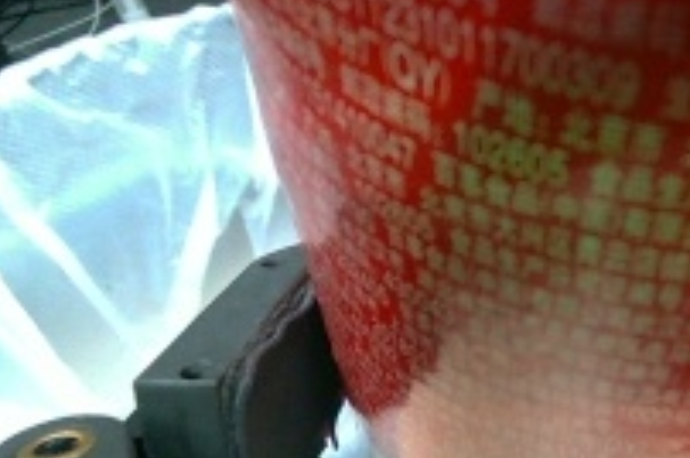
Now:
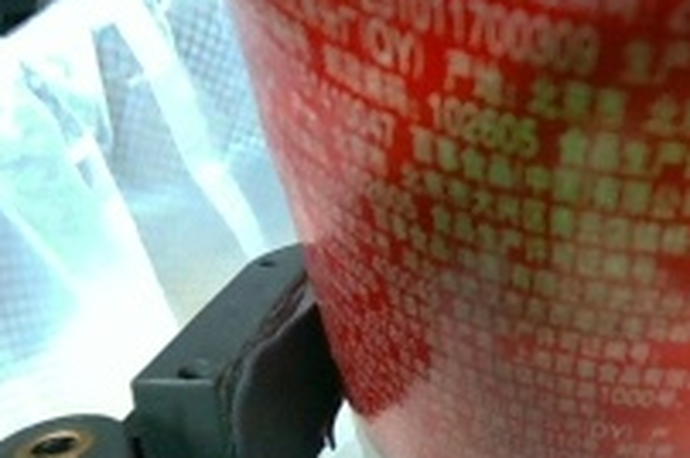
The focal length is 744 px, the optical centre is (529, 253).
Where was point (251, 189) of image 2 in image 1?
[64, 231]
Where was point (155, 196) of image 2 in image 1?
out of view
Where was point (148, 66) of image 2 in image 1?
out of view
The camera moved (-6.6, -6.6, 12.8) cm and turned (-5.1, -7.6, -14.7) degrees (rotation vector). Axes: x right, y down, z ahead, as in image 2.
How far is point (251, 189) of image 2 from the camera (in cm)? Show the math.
Same point in image 1: (64, 231)
Lens distortion: small
Without the rotation = (64, 231) rotated by (5.1, 7.6, 14.7) degrees = (213, 70)
Parallax in y = 70 − 189 = -119 px
Pixels from centre = 70 − 253 = -183 px
Depth = (focal length × move down − pixels from centre × move ahead) ÷ parallax = (744 × (-6.6) − (-183) × 12.8) ÷ (-119) = (-4910.4 − (-2342.4)) ÷ (-119) = -2568 ÷ (-119) = 21.6 cm
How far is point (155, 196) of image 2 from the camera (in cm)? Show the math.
Same point in image 1: out of view, so can't triangulate
Depth by eye ≈ 18.4 cm
